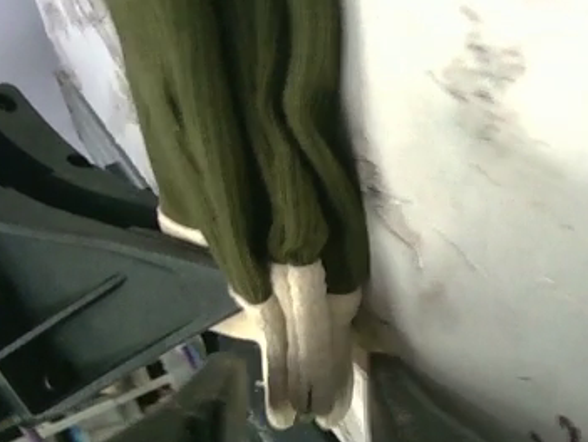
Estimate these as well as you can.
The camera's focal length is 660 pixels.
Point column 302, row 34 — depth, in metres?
0.107 metres
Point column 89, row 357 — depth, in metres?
0.188 metres
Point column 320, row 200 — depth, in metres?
0.123 metres
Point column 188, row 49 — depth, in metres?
0.109 metres
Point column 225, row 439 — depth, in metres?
0.132 metres
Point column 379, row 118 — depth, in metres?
0.110 metres
